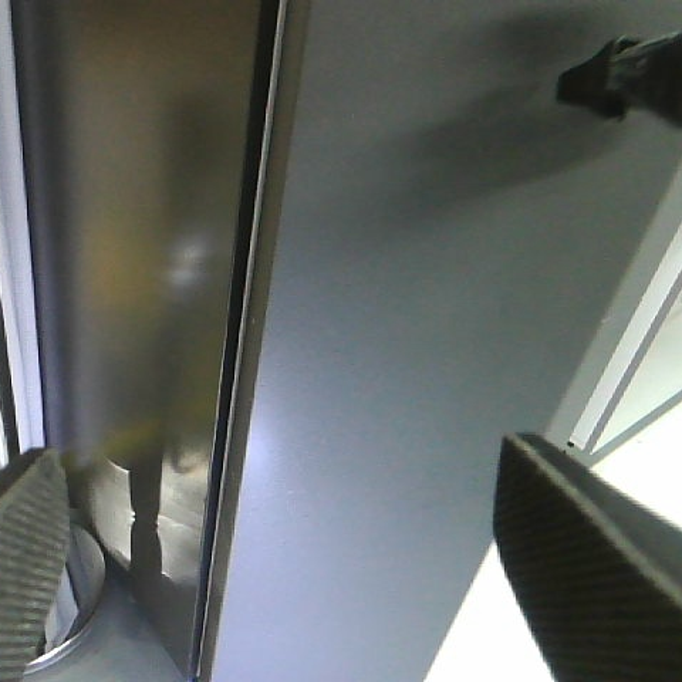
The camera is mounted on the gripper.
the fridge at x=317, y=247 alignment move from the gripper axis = 3.2 cm right and 6.6 cm down
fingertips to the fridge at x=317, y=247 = 37.2 cm
